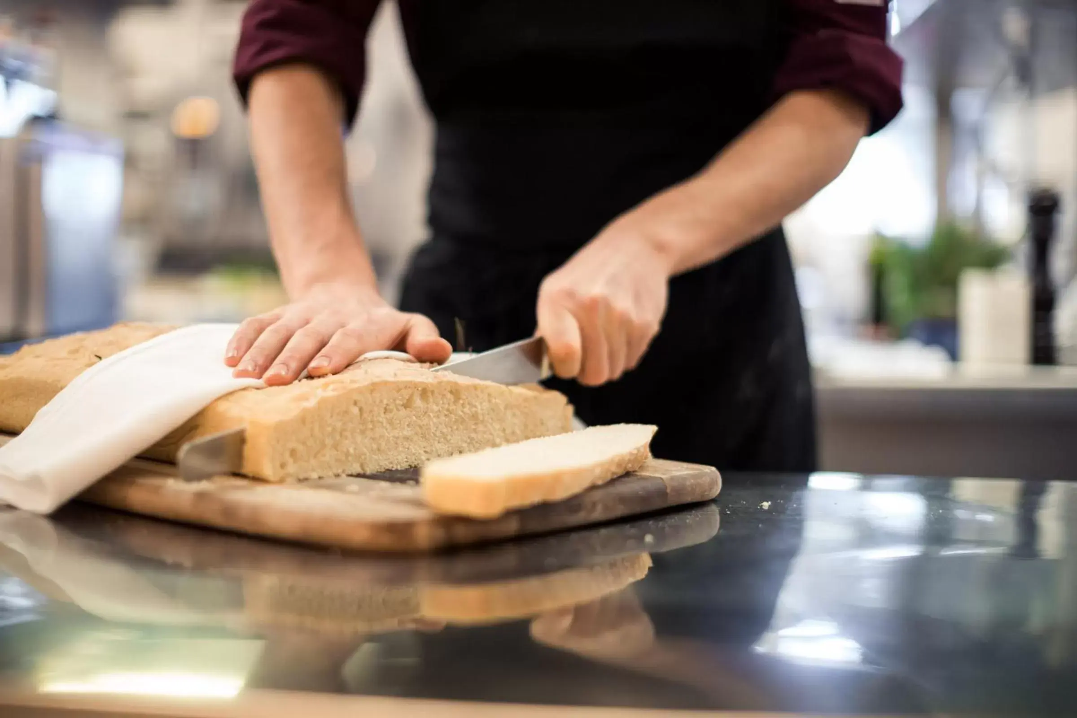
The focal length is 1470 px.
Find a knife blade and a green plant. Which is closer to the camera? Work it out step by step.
Knife blade: pixel (505, 364), depth ≈ 113.4 cm
Green plant: pixel (930, 271), depth ≈ 272.7 cm
Compare the depths: 113.4 < 272.7
Closer: knife blade
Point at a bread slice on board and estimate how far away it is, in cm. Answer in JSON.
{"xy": [533, 470], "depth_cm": 87.8}
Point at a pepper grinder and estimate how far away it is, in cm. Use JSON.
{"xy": [1042, 273], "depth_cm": 233.8}
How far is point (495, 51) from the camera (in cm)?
139.5
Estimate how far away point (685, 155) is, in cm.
143.0
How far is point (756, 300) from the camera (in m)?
1.47
